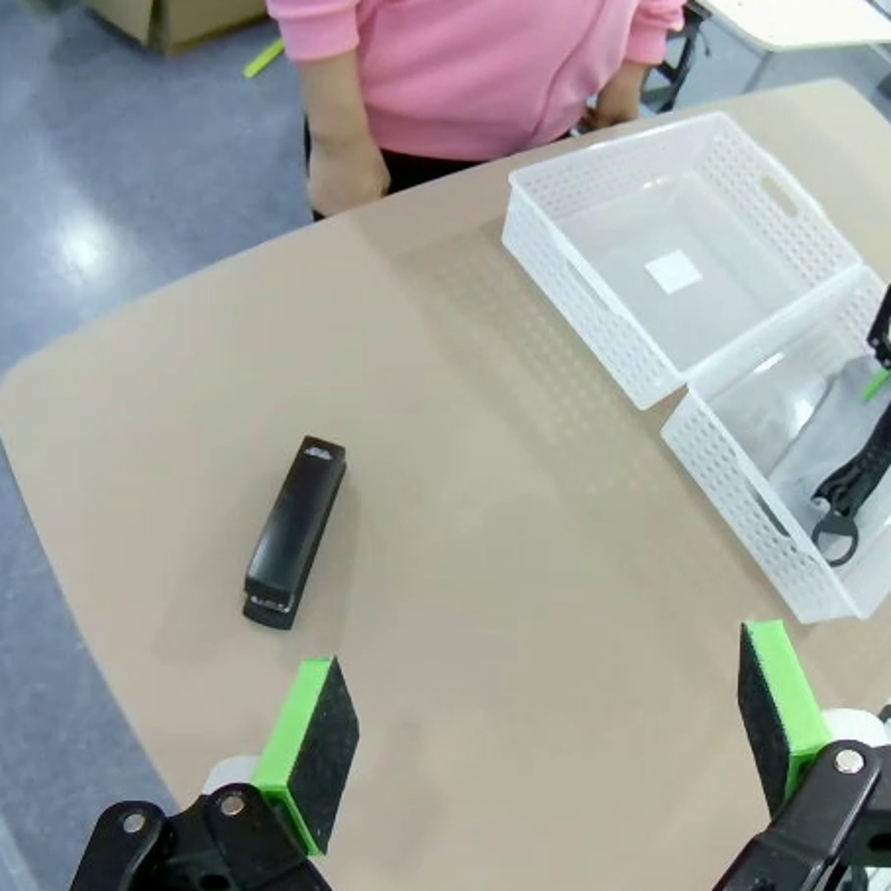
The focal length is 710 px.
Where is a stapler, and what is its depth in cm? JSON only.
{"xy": [295, 534], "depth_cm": 40.1}
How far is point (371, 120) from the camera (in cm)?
69.3
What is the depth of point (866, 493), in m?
0.482
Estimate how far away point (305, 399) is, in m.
0.495
